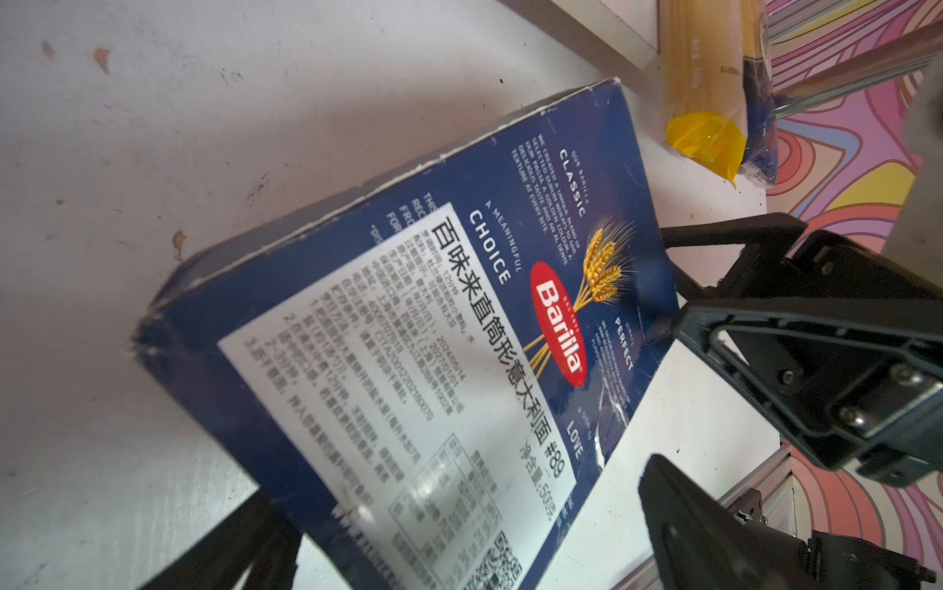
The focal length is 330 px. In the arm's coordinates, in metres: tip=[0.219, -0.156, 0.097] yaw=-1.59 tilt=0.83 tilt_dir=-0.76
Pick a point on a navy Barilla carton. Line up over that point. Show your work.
Navy Barilla carton: pixel (414, 349)
Where the gripper would land: (460, 473)
Error right in the image ~ -0.018 m
Error up in the image ~ 0.035 m
Image right, in the arm's axes = (cos(yaw), sin(yaw)) = (cos(-1.59), sin(-1.59)) = (-0.019, -1.000)
Image up, in the arm's axes = (-sin(yaw), cos(yaw)) = (1.000, -0.019)
Move = error right * image right + error up * image up = -0.018 * (-0.019, -1.000) + 0.035 * (1.000, -0.019) = (0.035, 0.017) m
New position = tip + move = (0.219, -0.156) + (0.035, 0.017) = (0.254, -0.139) m
Length of the move = sqrt(0.035**2 + 0.017**2) = 0.039 m
Lined up to begin with (within 0.02 m)? 0.039 >= 0.02, so no
